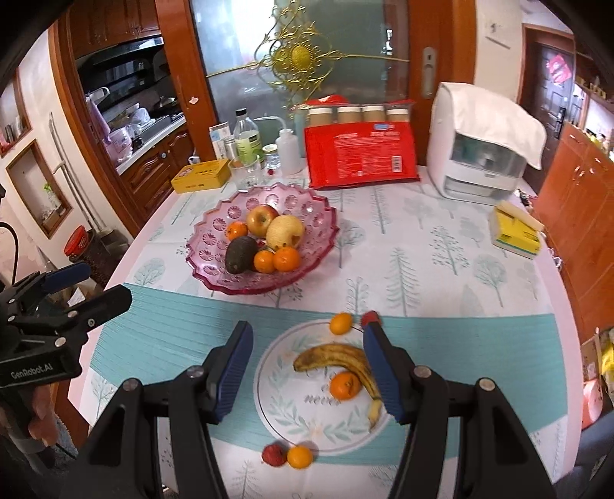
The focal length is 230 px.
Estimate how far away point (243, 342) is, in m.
0.099
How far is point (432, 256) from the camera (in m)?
0.412
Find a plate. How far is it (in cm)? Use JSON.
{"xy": [295, 404], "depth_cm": 28.2}
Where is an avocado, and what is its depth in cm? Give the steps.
Position in the image: (241, 250)
Edges: (226, 250), (253, 259)
Span in the image = √((253 − 226)² + (259 − 250)²) = 28 px
Real span ≈ 5.0 cm
Distance from the camera = focal length × real span ÷ span in the image = 230 × 5.0 ÷ 28 = 41.1 cm
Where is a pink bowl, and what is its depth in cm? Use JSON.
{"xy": [207, 245], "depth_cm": 42.4}
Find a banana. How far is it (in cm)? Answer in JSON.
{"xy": [348, 357], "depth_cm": 28.9}
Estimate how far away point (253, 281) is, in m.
0.388
